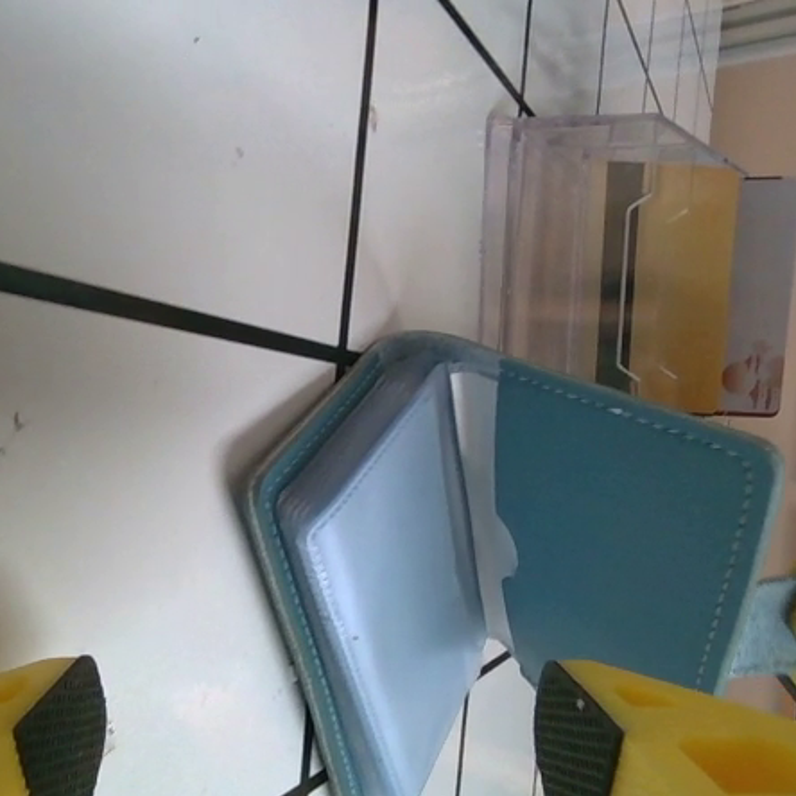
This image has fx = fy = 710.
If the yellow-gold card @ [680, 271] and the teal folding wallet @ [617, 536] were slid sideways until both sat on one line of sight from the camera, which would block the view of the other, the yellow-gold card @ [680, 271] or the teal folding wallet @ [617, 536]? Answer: The teal folding wallet
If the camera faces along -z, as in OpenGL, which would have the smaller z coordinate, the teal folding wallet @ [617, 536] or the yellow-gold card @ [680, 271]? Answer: The yellow-gold card
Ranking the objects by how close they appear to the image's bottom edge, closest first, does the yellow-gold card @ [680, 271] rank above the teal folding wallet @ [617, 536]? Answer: No
